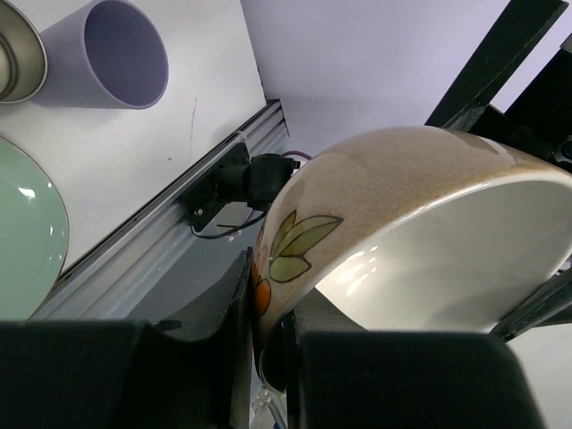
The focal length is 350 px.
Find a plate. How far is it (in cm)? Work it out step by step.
Position in the image: (34, 227)
Edges: (34, 163), (34, 310)
Span in pixels = 310 - 163 = 147 px
Physical span: about 14.2 cm
Distance from the camera = focal length * physical span / span in pixels = 350 * 14.2 / 147 = 33.8 cm
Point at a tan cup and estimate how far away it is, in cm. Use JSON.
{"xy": [425, 228], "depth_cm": 14.8}
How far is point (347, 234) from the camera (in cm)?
7.9
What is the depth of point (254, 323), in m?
0.100
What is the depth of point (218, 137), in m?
0.613
